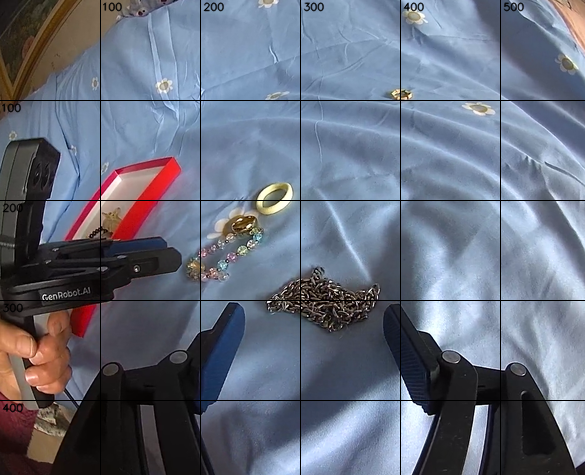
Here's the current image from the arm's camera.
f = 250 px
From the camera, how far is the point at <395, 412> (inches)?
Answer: 3 inches.
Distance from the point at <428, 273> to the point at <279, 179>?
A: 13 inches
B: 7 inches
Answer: B
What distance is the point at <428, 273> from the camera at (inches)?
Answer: 5 inches.
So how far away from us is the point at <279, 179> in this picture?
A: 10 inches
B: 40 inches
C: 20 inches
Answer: A
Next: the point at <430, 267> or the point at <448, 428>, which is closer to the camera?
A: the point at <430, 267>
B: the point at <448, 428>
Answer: B
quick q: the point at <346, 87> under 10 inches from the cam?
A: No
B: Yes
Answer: A
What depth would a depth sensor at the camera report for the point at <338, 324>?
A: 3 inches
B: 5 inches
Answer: B
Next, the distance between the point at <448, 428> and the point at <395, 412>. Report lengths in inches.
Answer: 2 inches.
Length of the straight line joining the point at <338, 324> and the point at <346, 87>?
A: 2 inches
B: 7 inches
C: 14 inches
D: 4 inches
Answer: C
